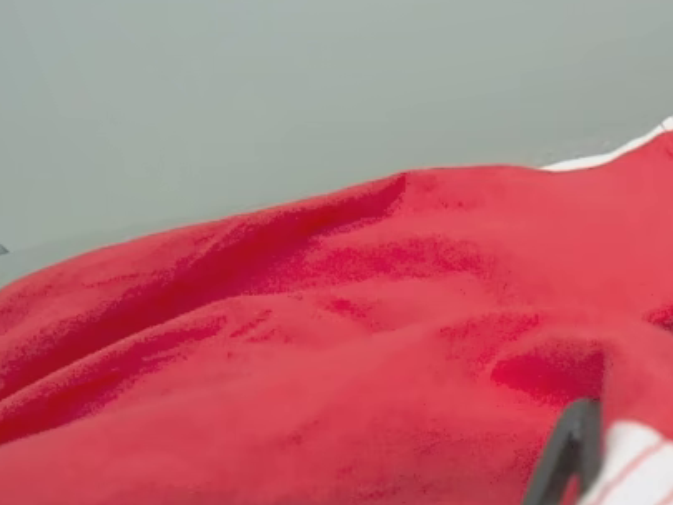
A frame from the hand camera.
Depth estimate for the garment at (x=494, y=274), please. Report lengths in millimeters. 252 mm
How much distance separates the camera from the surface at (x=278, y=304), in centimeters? 28.3 cm
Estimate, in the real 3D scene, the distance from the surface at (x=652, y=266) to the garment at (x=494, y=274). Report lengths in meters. 0.051 m
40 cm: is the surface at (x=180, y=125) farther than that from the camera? yes
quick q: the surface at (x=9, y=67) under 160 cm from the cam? yes
